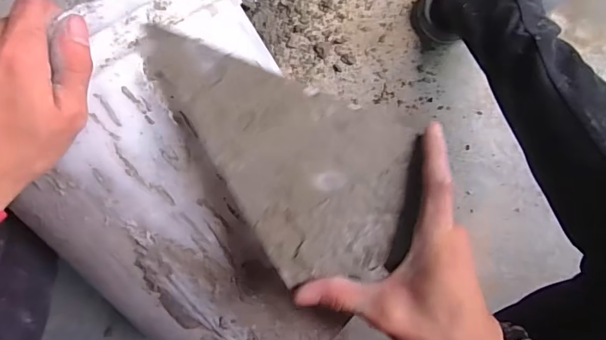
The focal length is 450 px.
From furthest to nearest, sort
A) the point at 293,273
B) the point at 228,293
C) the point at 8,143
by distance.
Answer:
the point at 228,293, the point at 293,273, the point at 8,143

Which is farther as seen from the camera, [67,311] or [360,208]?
[67,311]

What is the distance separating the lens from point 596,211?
399mm

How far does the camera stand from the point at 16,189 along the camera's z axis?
0.266m

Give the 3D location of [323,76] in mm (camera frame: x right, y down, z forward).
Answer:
(29, -130, 627)

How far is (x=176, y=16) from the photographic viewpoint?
0.986ft

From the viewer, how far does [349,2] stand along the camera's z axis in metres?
0.632

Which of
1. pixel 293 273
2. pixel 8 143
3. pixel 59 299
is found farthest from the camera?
pixel 59 299

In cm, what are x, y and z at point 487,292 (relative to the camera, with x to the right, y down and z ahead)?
(25.7, 17.0, 62.7)

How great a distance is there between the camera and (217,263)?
0.339 m

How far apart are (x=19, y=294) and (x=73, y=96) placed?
187mm

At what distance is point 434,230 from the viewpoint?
0.272 metres

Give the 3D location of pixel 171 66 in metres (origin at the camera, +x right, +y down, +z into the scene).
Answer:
(-0.085, -0.067, 0.292)

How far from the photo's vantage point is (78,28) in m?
0.263

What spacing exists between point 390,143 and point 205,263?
162 mm

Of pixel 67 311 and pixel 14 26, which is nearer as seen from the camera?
pixel 14 26

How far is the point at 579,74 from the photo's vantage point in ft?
1.497

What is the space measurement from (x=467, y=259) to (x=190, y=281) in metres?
0.198

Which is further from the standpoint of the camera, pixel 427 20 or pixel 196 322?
pixel 427 20

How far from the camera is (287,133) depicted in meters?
0.290

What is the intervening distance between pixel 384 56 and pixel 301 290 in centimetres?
43.8

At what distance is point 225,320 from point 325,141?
0.167m

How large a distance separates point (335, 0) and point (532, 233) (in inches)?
16.80
